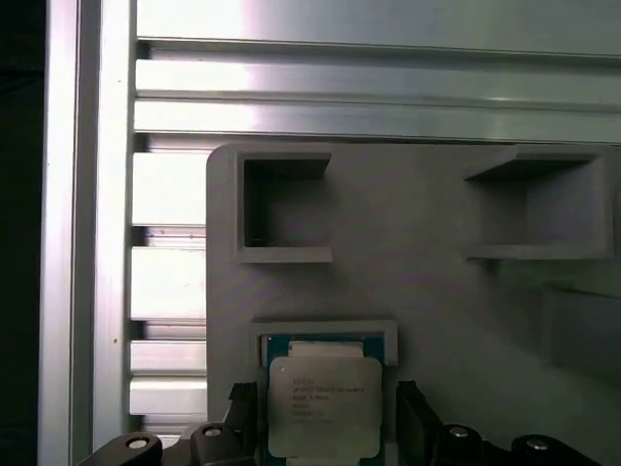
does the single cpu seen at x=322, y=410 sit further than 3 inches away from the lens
yes
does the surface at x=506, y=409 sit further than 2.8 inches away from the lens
yes
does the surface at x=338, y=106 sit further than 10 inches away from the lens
no
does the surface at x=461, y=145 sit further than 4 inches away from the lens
yes
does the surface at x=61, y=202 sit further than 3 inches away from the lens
yes
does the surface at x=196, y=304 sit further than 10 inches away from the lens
no
